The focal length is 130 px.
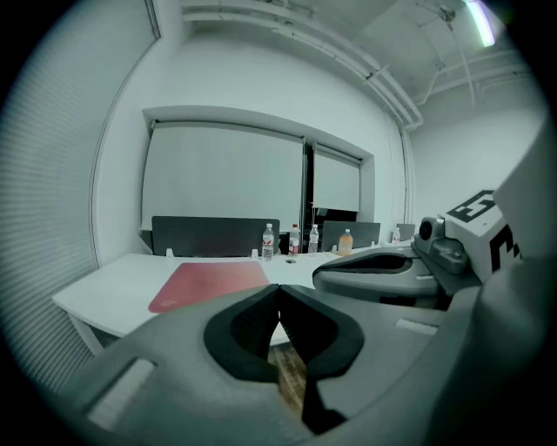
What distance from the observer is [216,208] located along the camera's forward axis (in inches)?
35.53

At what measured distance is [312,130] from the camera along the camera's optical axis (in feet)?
3.164

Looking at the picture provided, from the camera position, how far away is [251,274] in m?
0.596

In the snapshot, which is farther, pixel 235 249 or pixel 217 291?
pixel 235 249

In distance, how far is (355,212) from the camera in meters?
1.460

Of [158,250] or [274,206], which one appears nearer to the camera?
[158,250]

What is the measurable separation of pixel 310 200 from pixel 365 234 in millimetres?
637

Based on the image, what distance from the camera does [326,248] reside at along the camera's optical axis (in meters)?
0.991

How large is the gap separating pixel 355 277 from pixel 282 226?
0.989m

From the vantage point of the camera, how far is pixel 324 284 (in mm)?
107

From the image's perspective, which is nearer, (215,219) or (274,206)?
(215,219)

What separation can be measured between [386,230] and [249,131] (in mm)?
1902

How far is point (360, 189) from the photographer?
4.654ft

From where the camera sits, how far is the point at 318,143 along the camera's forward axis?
114.8 cm

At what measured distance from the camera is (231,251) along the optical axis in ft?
2.554

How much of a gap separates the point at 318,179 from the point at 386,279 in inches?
49.73

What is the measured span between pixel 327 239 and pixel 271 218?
0.469m

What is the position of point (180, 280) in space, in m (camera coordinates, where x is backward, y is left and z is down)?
(-0.457, 0.415, 0.253)

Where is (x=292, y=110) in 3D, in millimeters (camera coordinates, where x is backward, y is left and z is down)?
(-865, -118, -896)

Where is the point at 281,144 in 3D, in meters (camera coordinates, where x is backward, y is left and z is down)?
(-1.013, -0.029, -0.655)

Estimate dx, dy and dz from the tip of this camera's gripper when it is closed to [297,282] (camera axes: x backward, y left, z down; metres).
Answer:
(-0.441, -0.077, 0.218)

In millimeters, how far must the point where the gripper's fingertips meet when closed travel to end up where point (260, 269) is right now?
592

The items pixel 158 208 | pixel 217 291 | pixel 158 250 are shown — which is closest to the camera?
pixel 217 291

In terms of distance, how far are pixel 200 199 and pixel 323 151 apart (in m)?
1.216

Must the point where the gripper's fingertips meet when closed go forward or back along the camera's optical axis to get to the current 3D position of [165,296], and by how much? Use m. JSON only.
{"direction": "forward", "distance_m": 0.231}

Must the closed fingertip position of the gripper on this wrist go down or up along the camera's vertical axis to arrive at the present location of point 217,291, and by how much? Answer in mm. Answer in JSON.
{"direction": "down", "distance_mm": 210}

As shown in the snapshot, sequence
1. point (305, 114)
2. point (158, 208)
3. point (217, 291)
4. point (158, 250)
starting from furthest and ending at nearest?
point (305, 114) > point (158, 208) > point (158, 250) > point (217, 291)
